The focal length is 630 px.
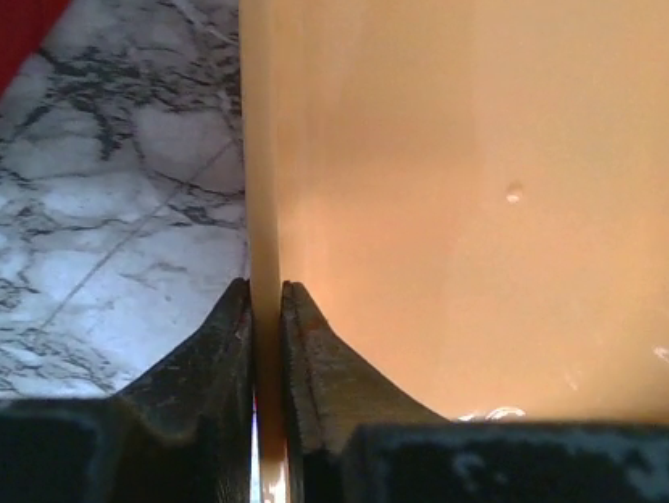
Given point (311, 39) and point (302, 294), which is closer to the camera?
point (302, 294)

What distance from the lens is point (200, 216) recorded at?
184 millimetres

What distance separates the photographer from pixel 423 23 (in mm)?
177

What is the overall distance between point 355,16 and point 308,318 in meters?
0.10

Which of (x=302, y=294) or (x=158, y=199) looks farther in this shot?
(x=158, y=199)

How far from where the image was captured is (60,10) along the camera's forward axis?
157 millimetres

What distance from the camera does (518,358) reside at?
209 mm

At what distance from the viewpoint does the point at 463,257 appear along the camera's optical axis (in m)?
0.20

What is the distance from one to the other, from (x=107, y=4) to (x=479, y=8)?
10.4 centimetres

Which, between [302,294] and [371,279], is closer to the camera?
[302,294]

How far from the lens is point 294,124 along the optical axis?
177mm

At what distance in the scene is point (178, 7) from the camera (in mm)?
169

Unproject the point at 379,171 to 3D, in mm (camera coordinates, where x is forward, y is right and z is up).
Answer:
(185, 13, 23)

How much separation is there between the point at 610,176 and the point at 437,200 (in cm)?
5.5

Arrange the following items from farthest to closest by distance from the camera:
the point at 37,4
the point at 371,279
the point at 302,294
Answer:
the point at 371,279, the point at 37,4, the point at 302,294

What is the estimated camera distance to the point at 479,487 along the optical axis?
0.109 ft

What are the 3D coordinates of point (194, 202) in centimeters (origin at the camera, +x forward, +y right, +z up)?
(18.2, -4.1, 1.5)

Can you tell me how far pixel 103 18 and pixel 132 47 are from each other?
0.01 metres

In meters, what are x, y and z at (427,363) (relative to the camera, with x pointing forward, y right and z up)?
(0.204, 0.029, -0.035)

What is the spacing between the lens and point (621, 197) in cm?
20.3

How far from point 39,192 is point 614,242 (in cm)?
17.6

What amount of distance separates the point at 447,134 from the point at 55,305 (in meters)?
0.13

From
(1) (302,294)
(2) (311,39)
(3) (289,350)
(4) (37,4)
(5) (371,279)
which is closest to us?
(3) (289,350)
